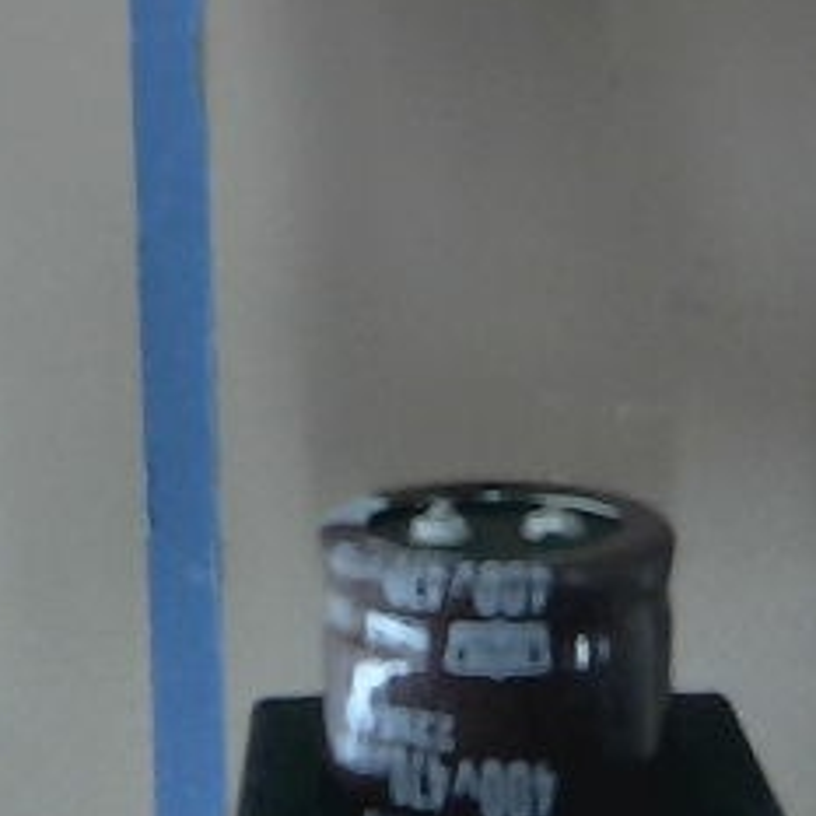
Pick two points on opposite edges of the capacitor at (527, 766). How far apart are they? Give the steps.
Actual size ≈ 2.6 cm
Endpoints: (330, 766), (656, 766)
Size in the image = 656 − 330 = 326 px
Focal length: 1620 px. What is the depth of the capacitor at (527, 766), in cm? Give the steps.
Distance from the camera = focal length × actual size ÷ size in the image = 1620 × 2.6 ÷ 326 = 12.9 cm
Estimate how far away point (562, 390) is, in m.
0.196
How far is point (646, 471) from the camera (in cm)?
19.6
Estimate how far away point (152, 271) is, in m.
0.202
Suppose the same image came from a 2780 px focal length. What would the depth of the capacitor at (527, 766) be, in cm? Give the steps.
Distance from the camera = focal length × actual size ÷ size in the image = 2780 × 2.6 ÷ 326 = 22.2 cm
